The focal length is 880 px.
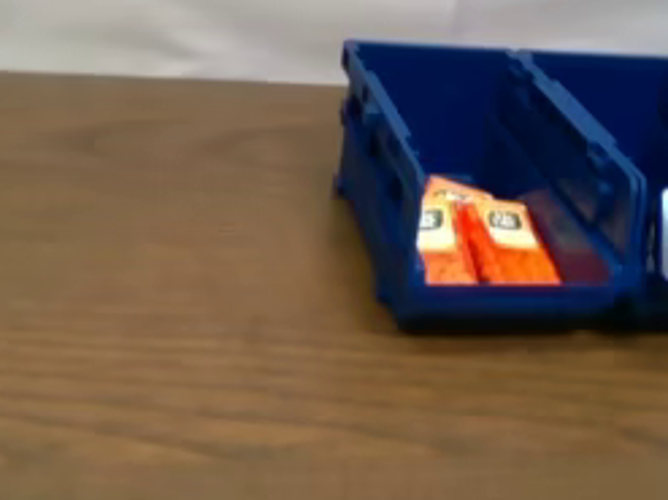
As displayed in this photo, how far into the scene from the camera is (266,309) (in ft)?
1.301

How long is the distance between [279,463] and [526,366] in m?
0.125

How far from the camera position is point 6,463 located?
0.303 metres

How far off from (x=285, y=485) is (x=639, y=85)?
1.084 feet

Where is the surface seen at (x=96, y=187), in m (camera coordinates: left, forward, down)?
(0.130, 0.465, -0.034)

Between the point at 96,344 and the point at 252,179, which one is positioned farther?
the point at 252,179

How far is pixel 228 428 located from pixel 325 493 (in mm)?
45

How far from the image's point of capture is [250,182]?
49.1 cm

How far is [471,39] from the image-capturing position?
0.618 metres

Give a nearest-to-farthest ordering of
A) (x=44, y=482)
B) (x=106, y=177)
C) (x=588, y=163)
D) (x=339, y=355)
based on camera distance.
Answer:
(x=44, y=482), (x=339, y=355), (x=588, y=163), (x=106, y=177)

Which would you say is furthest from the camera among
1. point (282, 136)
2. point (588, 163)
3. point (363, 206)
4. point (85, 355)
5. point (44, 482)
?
point (282, 136)

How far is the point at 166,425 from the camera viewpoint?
12.98 inches

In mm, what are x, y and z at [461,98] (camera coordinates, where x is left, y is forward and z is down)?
(-69, 495, -85)

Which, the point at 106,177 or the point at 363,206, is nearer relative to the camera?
the point at 363,206

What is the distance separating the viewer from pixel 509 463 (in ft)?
1.121

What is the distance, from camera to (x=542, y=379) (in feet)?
1.263

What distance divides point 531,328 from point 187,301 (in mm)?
157

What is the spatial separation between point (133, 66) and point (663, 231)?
1.168 ft

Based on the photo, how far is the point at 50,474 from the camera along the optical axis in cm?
30.2

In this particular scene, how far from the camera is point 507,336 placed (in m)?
0.407

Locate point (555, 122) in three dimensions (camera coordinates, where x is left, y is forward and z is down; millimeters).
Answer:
(-106, 435, -62)

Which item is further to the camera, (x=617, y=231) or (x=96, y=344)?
(x=617, y=231)

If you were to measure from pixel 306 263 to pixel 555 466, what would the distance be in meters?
0.151
